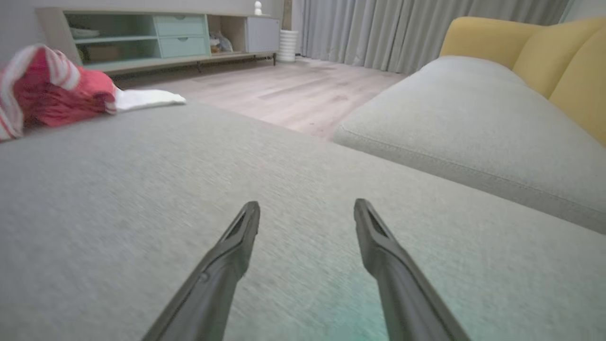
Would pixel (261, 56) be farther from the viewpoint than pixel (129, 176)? yes
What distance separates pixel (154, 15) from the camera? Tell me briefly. Roughly 1.61 m.
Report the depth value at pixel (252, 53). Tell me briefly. 2.46 m.
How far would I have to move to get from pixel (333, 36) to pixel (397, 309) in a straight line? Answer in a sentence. It's about 4.01 m.
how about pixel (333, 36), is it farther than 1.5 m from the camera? yes
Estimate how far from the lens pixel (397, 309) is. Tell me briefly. 0.06 m.
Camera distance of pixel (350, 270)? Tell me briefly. Close to 0.13 m.
